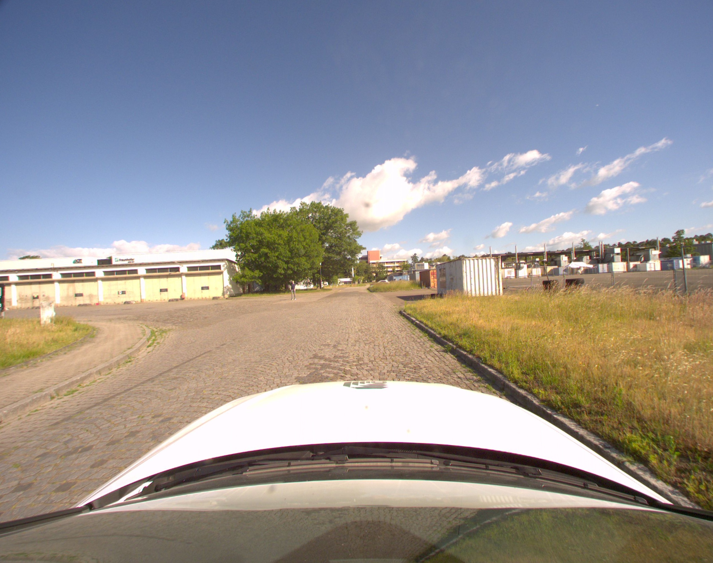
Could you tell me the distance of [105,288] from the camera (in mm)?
38375

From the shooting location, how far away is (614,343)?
4.02 meters

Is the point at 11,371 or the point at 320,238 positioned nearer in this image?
the point at 11,371

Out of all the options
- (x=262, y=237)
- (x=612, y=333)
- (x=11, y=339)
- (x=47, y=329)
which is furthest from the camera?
(x=262, y=237)

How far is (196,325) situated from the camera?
458 inches

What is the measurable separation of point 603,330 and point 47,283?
196 ft

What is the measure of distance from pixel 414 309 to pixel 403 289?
2512 centimetres

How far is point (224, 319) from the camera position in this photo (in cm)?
1327

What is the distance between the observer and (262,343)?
7112 millimetres

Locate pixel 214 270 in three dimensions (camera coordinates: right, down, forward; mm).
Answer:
(-23109, -1487, 41881)

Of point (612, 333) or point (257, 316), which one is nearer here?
point (612, 333)

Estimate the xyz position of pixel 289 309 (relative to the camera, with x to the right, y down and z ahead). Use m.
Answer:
(-4.46, 1.79, 16.42)

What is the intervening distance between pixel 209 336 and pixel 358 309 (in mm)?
7707

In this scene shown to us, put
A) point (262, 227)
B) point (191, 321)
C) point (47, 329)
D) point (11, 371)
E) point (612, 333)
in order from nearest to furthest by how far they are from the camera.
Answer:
point (612, 333) → point (11, 371) → point (47, 329) → point (191, 321) → point (262, 227)

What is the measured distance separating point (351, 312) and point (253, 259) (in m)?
27.9

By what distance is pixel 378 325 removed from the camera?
30.2 feet

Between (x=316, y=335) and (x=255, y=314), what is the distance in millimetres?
8431

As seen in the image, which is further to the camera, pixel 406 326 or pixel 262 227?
pixel 262 227

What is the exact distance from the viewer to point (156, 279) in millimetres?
38490

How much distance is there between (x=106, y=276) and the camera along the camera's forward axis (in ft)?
129

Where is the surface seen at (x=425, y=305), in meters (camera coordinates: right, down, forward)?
(2.73, 1.05, 11.32)

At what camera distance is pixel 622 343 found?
4049mm

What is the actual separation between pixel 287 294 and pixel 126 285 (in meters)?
22.7
